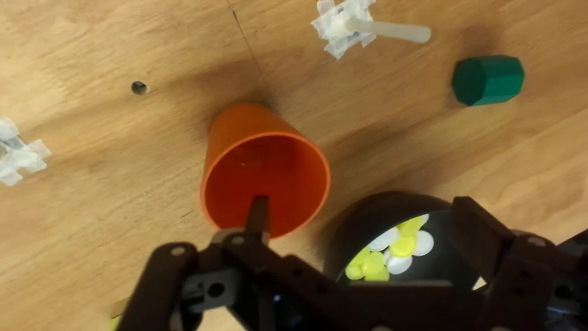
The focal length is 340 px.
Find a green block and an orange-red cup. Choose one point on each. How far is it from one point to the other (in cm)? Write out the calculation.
Green block: pixel (489, 76), depth ≈ 25.4 cm
Orange-red cup: pixel (264, 161), depth ≈ 26.7 cm
Gap in the image plane ≈ 18.2 cm
Depth gap = 26.7 - 25.4 = 1.3 cm
Straight-line distance = sqrt(gap in the image plane^2 + depth gap^2) = sqrt(18.2^2 + 1.3^2) = 18.2 cm
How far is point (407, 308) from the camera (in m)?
0.087
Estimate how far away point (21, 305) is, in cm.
28.9
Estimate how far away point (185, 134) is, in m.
0.255
